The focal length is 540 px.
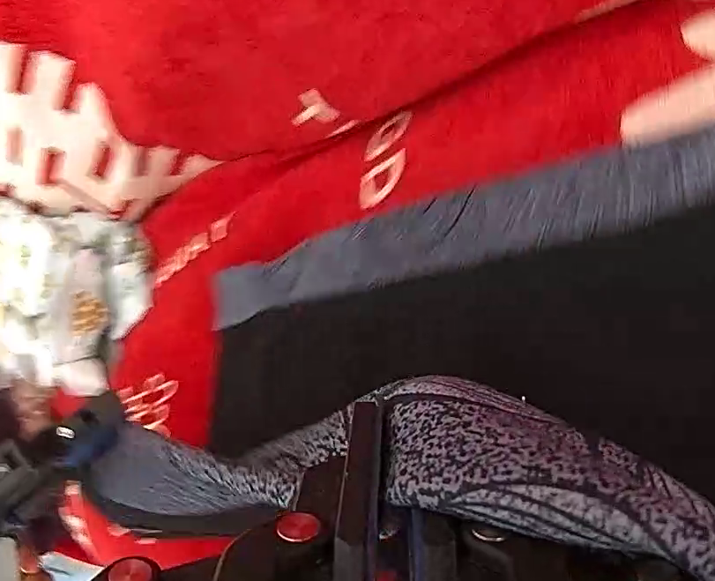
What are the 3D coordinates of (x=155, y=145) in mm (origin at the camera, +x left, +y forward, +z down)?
(169, 420, -119)

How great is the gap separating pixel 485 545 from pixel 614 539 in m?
0.020

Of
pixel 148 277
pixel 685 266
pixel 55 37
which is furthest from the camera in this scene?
pixel 148 277

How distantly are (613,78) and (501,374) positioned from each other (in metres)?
0.149

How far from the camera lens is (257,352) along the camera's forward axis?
0.382 metres

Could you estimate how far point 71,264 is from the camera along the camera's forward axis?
1.956ft

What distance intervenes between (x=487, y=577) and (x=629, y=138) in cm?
20.5

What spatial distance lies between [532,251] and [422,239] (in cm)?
6.9

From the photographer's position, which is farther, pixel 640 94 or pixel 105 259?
pixel 105 259

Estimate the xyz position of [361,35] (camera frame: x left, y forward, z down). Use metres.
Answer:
(-0.001, 0.244, -0.123)

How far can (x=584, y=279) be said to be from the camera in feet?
0.709

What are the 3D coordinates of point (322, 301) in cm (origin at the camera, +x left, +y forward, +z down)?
(2.2, 34.2, 0.7)

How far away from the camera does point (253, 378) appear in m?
0.378

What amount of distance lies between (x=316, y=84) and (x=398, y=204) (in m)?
0.084

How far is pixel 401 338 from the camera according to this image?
0.940ft

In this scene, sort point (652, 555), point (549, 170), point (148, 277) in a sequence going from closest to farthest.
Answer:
point (652, 555)
point (549, 170)
point (148, 277)

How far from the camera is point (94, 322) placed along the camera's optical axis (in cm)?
60.6

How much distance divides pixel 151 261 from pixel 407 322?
0.394 metres

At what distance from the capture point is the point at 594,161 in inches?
8.79

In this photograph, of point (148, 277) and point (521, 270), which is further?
point (148, 277)

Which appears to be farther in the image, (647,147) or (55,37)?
(55,37)

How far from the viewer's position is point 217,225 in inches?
18.40

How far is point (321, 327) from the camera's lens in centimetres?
33.7
